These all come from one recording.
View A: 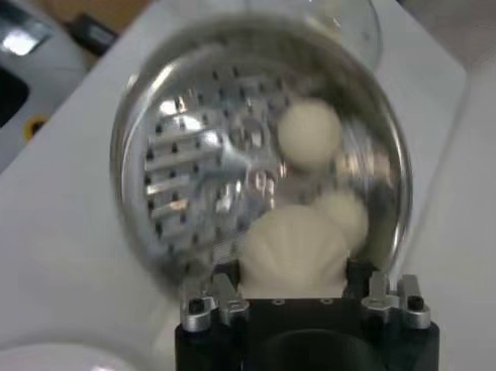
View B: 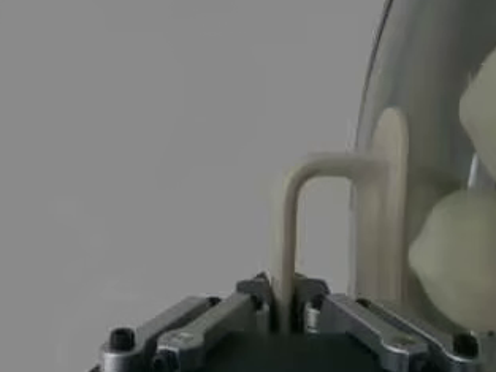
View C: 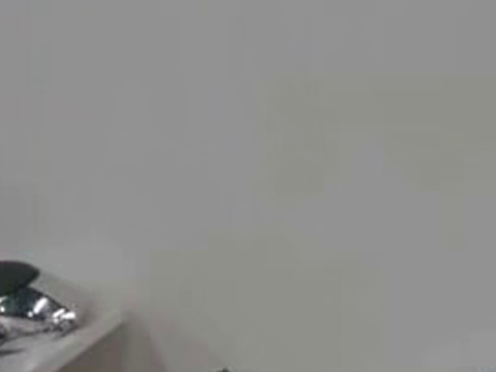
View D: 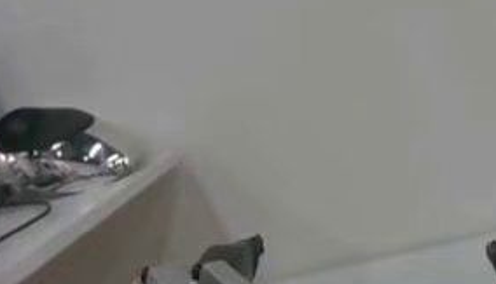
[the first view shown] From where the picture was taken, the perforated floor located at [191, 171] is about 13.8in away.
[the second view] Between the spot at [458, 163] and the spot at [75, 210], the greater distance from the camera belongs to the spot at [75, 210].
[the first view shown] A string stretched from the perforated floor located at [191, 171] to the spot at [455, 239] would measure 18.2in.
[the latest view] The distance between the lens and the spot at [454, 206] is 27.5in.
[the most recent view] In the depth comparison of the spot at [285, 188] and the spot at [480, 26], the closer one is the spot at [480, 26].
